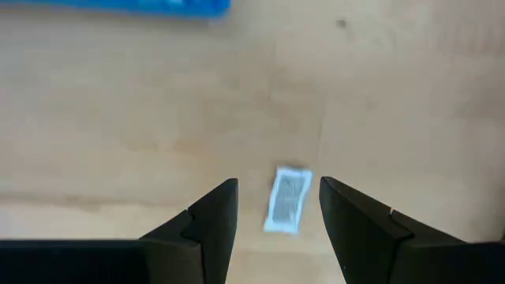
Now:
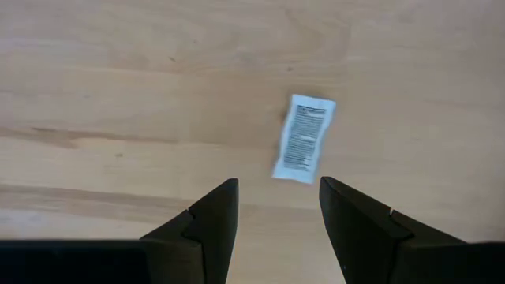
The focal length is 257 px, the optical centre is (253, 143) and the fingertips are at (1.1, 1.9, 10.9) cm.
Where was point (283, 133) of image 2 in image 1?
[272, 196]
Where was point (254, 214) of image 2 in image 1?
[249, 258]
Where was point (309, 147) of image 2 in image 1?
[293, 206]
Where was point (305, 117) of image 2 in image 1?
[289, 184]
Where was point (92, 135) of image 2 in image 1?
[113, 202]
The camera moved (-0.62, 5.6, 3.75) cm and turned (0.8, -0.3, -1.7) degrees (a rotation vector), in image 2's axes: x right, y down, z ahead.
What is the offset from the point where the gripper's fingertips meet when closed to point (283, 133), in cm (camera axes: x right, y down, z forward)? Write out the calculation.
In image 1: (272, 196)
Lens distortion: small
With the camera's turn undone = (272, 196) rotated by (-0.8, 0.3, 1.7) degrees = (272, 200)
Shift in y = 200 − 133 = 67 px
Pixels from centre = 200 − 143 = 57 px
Depth = (focal length × move down − pixels from centre × move ahead) ÷ shift = (257 × 5.6 − 57 × 3.75) ÷ 67 = (1439.2 − 213.75) ÷ 67 = 1225.45 ÷ 67 = 18.3 cm
Right of the camera = (x − centre x) × depth ÷ focal length = (283 − 253) × 18.3 ÷ 257 = 2.1 cm
Down from the camera = (y − centre y) × depth ÷ focal length = (133 − 143) × 18.3 ÷ 257 = -0.7 cm
From the fingertips = (right, down, depth) − fingertips = (2.1, -0.7, 18.3) − (1.1, 1.9, 10.9) = (1.0, -2.6, 7.4) cm
If I closed now, would that point be between the fingertips? no
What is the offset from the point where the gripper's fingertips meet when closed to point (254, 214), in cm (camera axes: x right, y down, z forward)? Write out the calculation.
In image 1: (249, 258)
Lens distortion: small
With the camera's turn undone = (249, 258) rotated by (-0.8, 0.3, 1.7) degrees = (247, 262)
Shift in y = 262 − 214 = 48 px
Pixels from centre = 262 − 143 = 119 px
Depth = (focal length × move down − pixels from centre × move ahead) ÷ shift = (257 × 5.6 − 119 × 3.75) ÷ 48 = (1439.2 − 446.25) ÷ 48 = 992.95 ÷ 48 = 20.7 cm
Right of the camera = (x − centre x) × depth ÷ focal length = (254 − 253) × 20.7 ÷ 257 = 0.1 cm
Down from the camera = (y − centre y) × depth ÷ focal length = (214 − 143) × 20.7 ÷ 257 = 5.7 cm
From the fingertips = (right, down, depth) − fingertips = (0.1, 5.7, 20.7) − (1.1, 1.9, 10.9) = (-1.0, 3.8, 9.8) cm
If I closed now, would that point be between the fingertips? no
